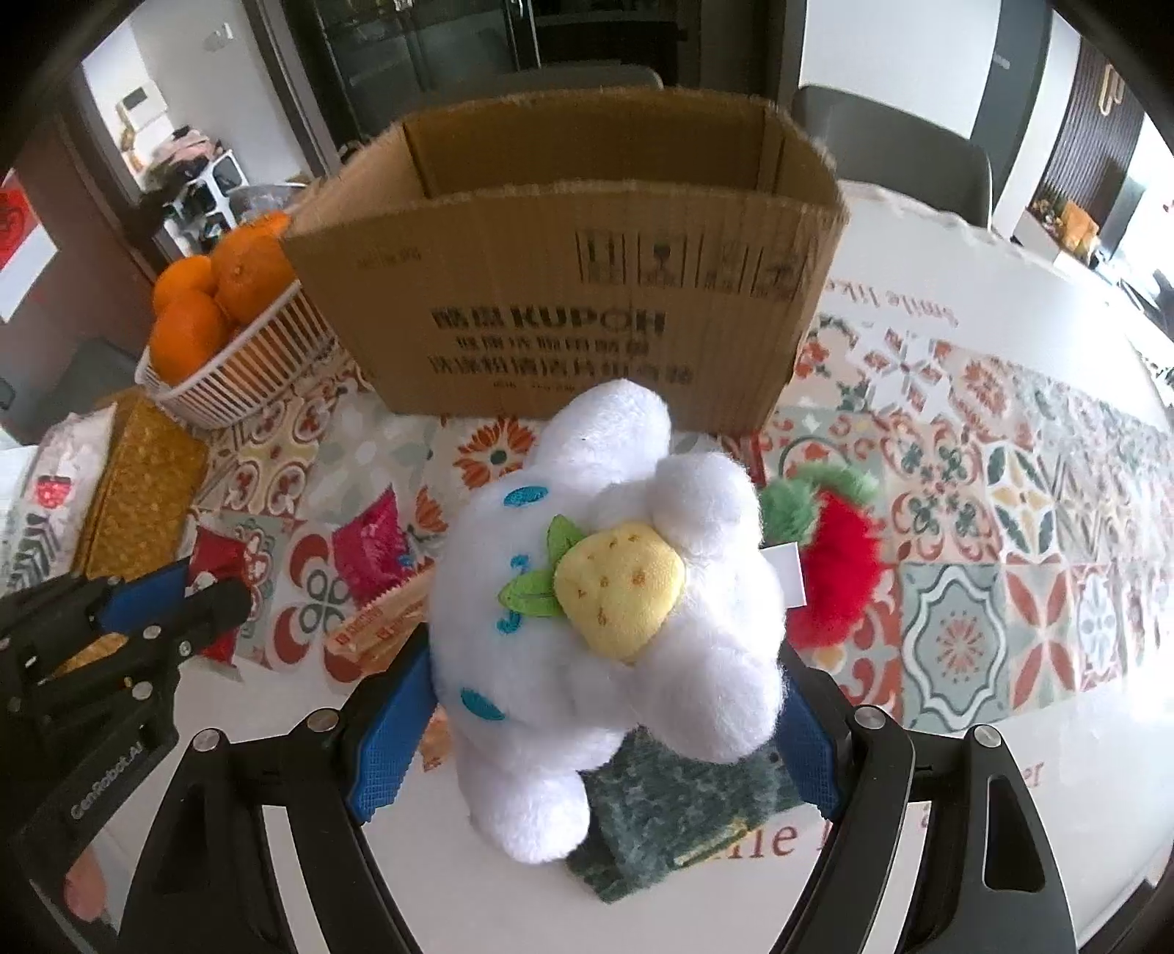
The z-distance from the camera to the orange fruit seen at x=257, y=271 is 8.5 inches.
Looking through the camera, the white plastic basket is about 10.2 inches away.
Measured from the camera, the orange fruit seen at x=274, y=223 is 11.7 inches away.
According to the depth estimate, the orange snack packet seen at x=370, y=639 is 7.2 inches from the camera.
